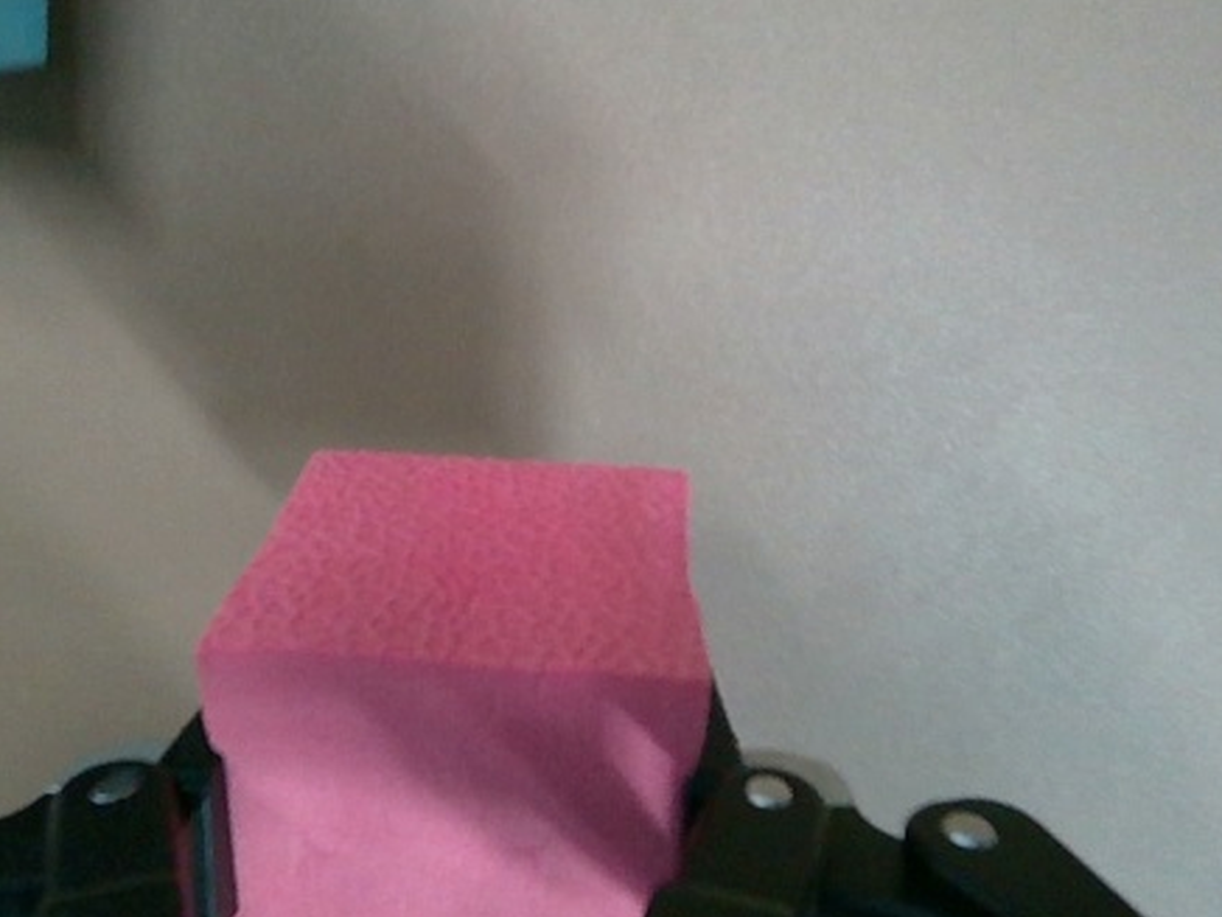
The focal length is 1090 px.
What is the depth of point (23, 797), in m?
0.27
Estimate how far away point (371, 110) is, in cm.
22.3
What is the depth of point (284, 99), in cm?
22.3
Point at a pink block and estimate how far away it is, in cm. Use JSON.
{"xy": [458, 663], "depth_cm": 12.2}
